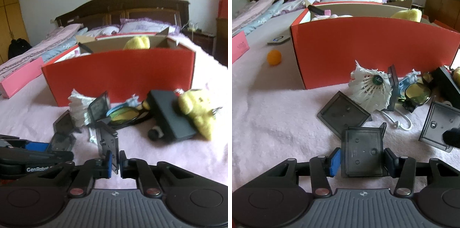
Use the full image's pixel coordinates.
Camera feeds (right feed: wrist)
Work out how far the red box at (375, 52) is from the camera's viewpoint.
Approximately 20.7cm
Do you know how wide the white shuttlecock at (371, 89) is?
Approximately 5.9cm
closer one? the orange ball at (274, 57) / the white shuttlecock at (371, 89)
The white shuttlecock
